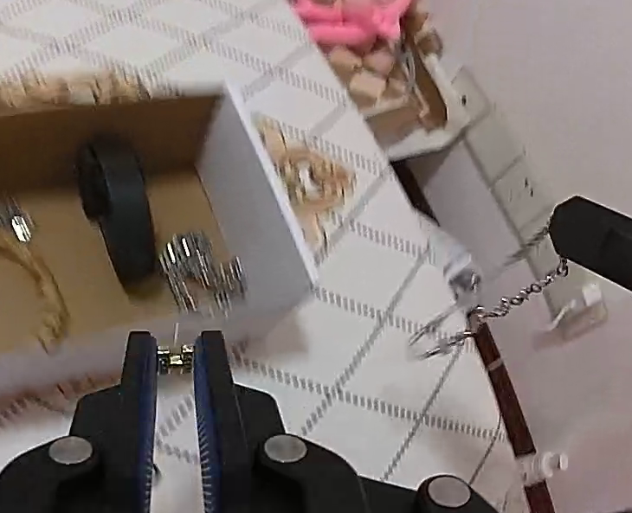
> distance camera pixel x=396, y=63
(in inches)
Around 34.5 in.
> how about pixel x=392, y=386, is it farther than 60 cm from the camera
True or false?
false
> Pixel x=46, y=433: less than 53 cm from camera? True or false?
true
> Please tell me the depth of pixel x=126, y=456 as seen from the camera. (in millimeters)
80 mm or so.
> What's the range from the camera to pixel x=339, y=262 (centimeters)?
I'd estimate 34.4 cm.
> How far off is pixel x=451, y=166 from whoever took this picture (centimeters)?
The camera is 89.3 cm from pixel x=451, y=166.
